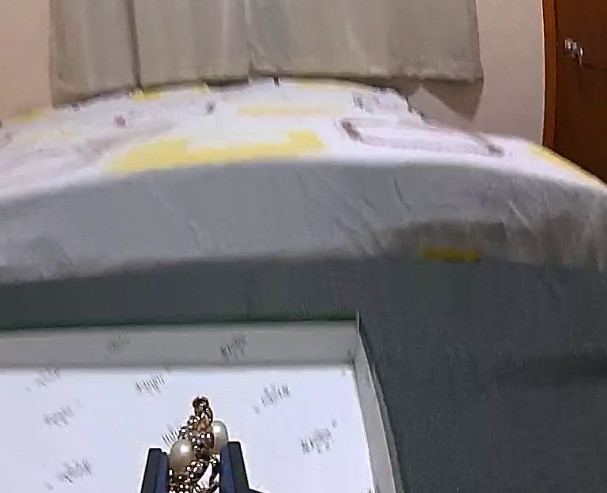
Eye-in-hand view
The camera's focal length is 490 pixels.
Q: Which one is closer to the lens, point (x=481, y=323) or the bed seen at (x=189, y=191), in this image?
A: point (x=481, y=323)
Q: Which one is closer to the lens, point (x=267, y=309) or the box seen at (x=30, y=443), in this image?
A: box seen at (x=30, y=443)
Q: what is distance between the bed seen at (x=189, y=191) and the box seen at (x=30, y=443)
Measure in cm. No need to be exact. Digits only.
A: 32
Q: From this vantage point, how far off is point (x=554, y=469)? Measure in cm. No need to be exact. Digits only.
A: 21
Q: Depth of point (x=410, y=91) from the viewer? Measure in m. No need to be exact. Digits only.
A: 1.86
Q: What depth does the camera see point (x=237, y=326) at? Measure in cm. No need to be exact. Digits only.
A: 28
